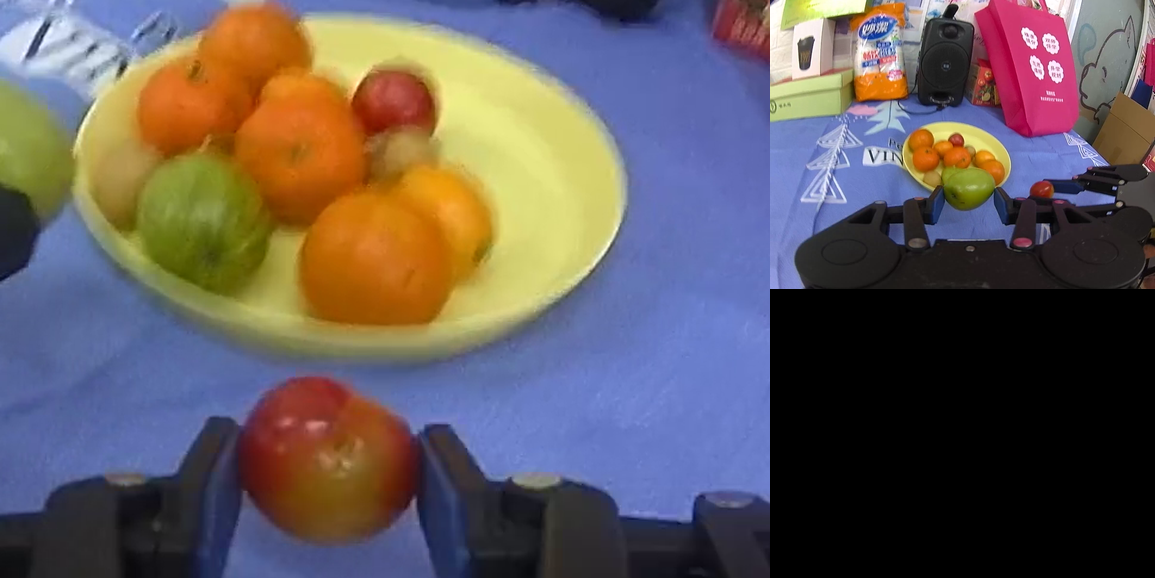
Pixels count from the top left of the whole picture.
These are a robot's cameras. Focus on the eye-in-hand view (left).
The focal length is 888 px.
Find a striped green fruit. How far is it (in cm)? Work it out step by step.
Location: (204, 205)
Edges: (142, 188), (267, 250)
Size in the image = √((267 - 142)² + (250 - 188)²) = 140 px
Real size ≈ 4.0 cm
Distance = focal length · real size / size in the image = 888 · 4.0 / 140 = 25.4 cm
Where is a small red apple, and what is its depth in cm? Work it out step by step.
Location: (330, 460)
Edges: (245, 421), (407, 508)
Size in the image = √((407 - 245)² + (508 - 421)²) = 184 px
Real size ≈ 2.7 cm
Distance = focal length · real size / size in the image = 888 · 2.7 / 184 = 13.0 cm
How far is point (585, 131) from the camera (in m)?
0.308
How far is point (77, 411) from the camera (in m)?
0.209
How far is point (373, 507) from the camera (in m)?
0.123
